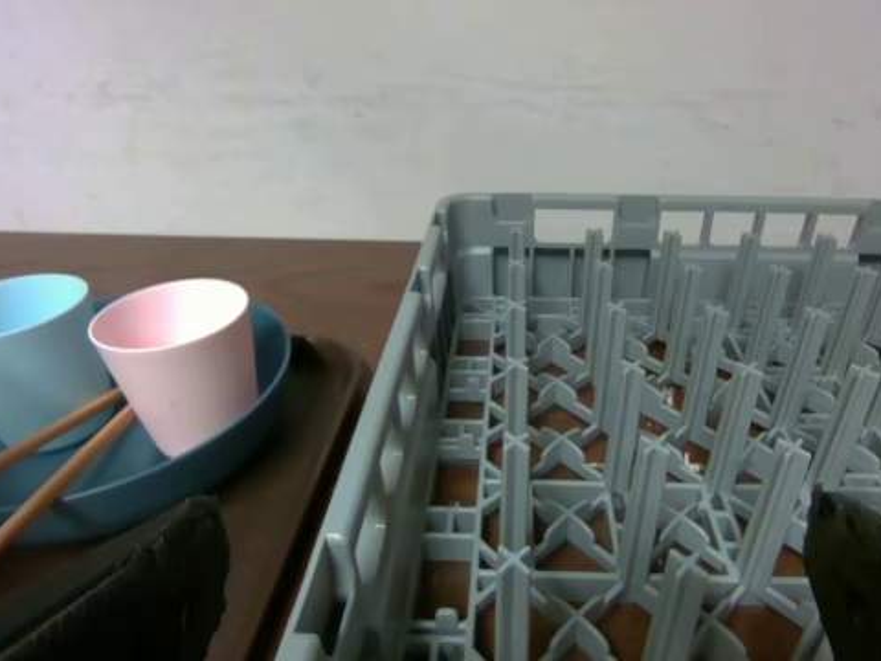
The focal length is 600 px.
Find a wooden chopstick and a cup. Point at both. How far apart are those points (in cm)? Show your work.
Wooden chopstick: at (111, 432), depth ≈ 30.3 cm
Cup: at (204, 355), depth ≈ 29.2 cm
Gap in the image plane ≈ 6.7 cm
Depth gap = 30.3 - 29.2 = 1.1 cm
Total distance = sqrt(gap in the image plane^2 + depth gap^2) = sqrt(6.7^2 + 1.1^2) = 6.8 cm
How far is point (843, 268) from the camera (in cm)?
43.7
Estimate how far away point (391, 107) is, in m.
0.555
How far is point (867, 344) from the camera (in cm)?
43.6
